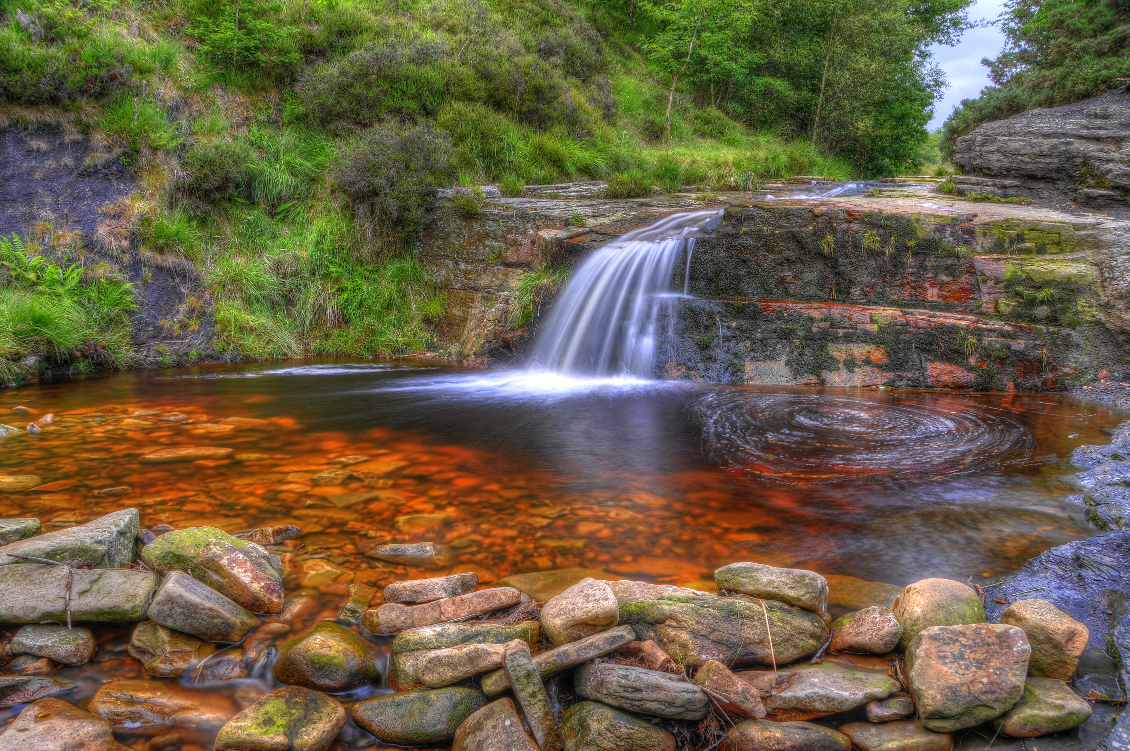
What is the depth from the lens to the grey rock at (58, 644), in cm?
183.2
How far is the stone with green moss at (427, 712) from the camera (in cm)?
168.2
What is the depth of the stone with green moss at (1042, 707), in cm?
156.3
